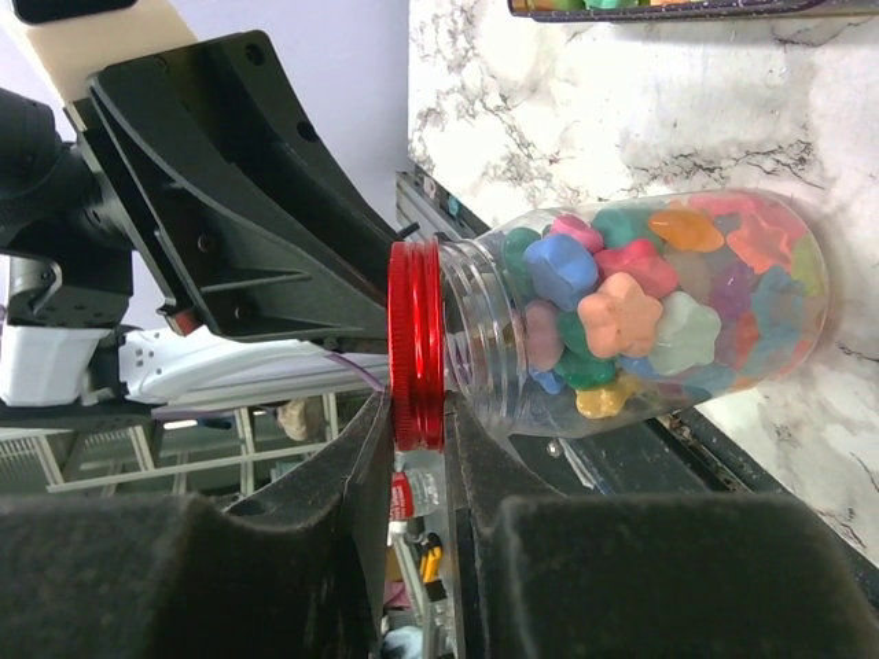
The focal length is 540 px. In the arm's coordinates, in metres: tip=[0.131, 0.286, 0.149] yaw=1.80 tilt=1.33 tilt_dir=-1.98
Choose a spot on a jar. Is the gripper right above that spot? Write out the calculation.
Jar: pixel (581, 321)
Where the gripper would land: (793, 355)
Error right in the picture ≈ 0.014 m (measured in the arm's xy plane; from this camera angle, the point appears left of the landing spot)
Error up in the picture ≈ 0.024 m
Picture right, in the arm's axes = (cos(yaw), sin(yaw)) = (cos(1.80), sin(1.80)) = (-0.227, 0.974)
Picture up, in the arm's axes = (-sin(yaw), cos(yaw)) = (-0.974, -0.227)
Move = error right · picture right + error up · picture up = 0.014 · (-0.227, 0.974) + 0.024 · (-0.974, -0.227) = (-0.027, 0.008) m
Goal = tip + move = (0.131, 0.286) + (-0.027, 0.008) = (0.104, 0.294) m
Distance to move = √((-0.027)² + 0.008²) = 0.028 m
Lined up (within 0.02 m)? 0.028 ≥ 0.02, so no
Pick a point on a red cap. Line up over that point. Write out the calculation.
Red cap: pixel (416, 337)
Where the gripper would land: (793, 355)
Error right in the picture ≈ 0.012 m (measured in the arm's xy plane; from this camera angle, the point appears left of the landing spot)
Error up in the picture ≈ 0.023 m
Picture right, in the arm's axes = (cos(yaw), sin(yaw)) = (cos(1.80), sin(1.80)) = (-0.227, 0.974)
Picture up, in the arm's axes = (-sin(yaw), cos(yaw)) = (-0.974, -0.227)
Move = error right · picture right + error up · picture up = 0.012 · (-0.227, 0.974) + 0.023 · (-0.974, -0.227) = (-0.025, 0.006) m
Goal = tip + move = (0.131, 0.286) + (-0.025, 0.006) = (0.106, 0.292) m
Distance to move = √((-0.025)² + 0.006²) = 0.026 m
Lined up before moving (within 0.02 m)? 0.026 ≥ 0.02, so no
